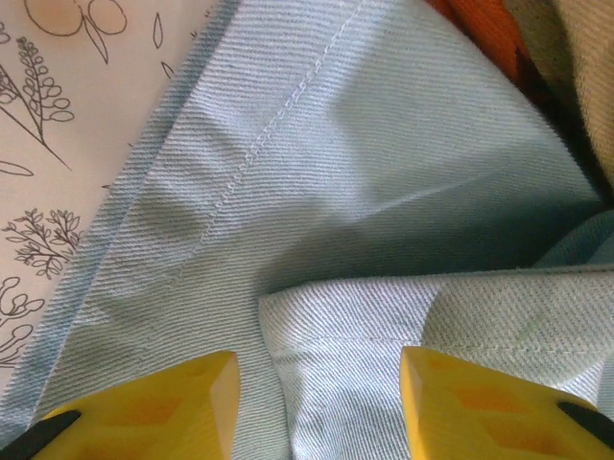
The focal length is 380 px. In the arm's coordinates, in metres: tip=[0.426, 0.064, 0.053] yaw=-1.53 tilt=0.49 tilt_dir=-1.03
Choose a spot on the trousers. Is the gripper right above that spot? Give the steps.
Trousers: pixel (384, 326)
Spot straight below the gripper: (289, 333)
Offset right in the image ≈ 0.021 m
Offset up in the image ≈ 0.005 m
Image right, in the arm's axes = (cos(yaw), sin(yaw)) = (cos(-1.53), sin(-1.53)) = (0.041, -0.999)
Image up, in the arm's axes = (-sin(yaw), cos(yaw)) = (0.999, 0.041)
Move = offset right * image right + offset up * image up = 0.021 * (0.041, -0.999) + 0.005 * (0.999, 0.041) = (0.006, -0.021) m
Goal = tip + move = (0.426, 0.064) + (0.006, -0.021) = (0.432, 0.043) m
Distance to move = sqrt(0.006^2 + (-0.021)^2) = 0.022 m
Lined up (within 0.02 m)? 0.022 >= 0.02, so no
